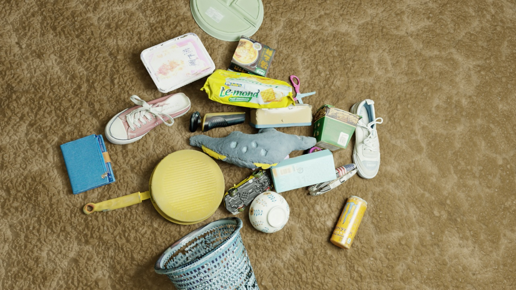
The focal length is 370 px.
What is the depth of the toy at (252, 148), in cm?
99.3
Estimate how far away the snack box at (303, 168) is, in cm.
102.1
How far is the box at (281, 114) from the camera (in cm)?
105.4
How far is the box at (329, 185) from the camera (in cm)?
107.1
